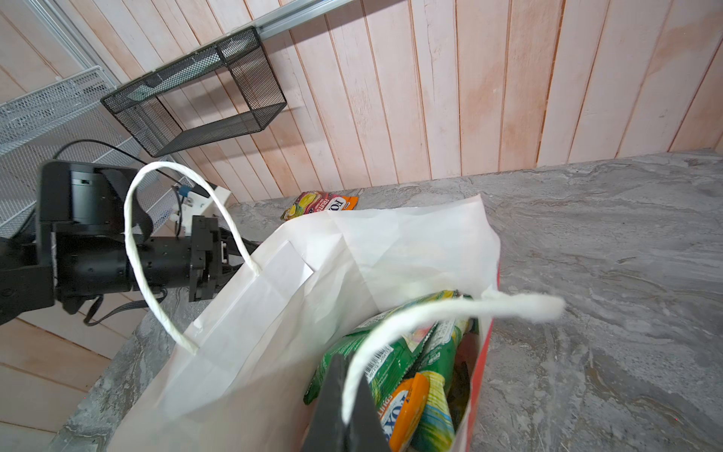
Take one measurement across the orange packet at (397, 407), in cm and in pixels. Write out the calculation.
Actual size ≈ 2.7 cm
Opposite edges: (384, 402), (420, 418)
Size in pixels = sqrt((420 - 384)^2 + (418 - 402)^2) = 39 px
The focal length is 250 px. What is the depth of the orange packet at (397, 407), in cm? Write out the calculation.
Distance from the camera = focal length * actual size / size in pixels = 250 * 2.7 / 39 = 17.3 cm
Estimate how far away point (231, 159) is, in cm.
72.9
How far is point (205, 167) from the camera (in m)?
0.78
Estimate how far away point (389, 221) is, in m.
0.20
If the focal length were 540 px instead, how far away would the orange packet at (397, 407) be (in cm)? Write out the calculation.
Distance from the camera = focal length * actual size / size in pixels = 540 * 2.7 / 39 = 37.4 cm
